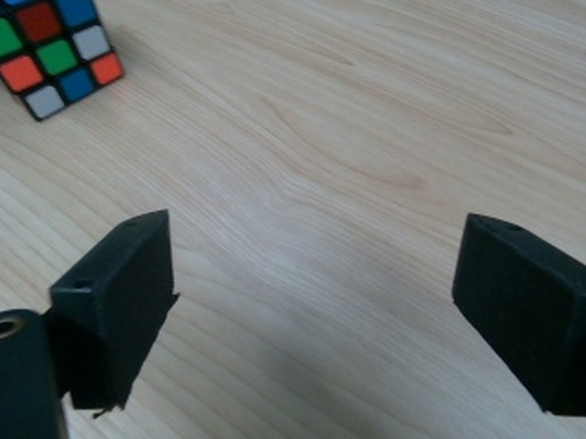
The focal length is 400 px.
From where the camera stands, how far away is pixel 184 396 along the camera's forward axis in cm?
14.1

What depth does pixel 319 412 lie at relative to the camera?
14.1cm

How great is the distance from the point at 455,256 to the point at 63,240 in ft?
0.565

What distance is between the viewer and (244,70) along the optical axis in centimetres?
23.6

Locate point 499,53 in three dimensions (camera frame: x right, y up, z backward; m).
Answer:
(0.130, 0.105, -0.257)

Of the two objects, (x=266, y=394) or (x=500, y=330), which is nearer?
(x=500, y=330)

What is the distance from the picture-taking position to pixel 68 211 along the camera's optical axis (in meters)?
0.178

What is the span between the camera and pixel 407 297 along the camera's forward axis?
0.544 ft

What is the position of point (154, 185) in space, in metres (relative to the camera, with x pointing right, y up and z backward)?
(-0.067, 0.016, -0.188)

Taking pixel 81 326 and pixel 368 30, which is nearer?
pixel 81 326

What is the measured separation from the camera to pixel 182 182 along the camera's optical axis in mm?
191

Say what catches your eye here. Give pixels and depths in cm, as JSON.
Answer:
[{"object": "cube", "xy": [41, 46], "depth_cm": 18.2}]

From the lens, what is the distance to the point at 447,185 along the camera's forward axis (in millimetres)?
198

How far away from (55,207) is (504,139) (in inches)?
9.02

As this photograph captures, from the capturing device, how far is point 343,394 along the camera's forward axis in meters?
0.145

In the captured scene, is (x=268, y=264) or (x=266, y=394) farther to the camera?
(x=268, y=264)

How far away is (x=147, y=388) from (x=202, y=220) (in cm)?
7.3

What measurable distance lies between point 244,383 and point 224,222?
7.0 cm
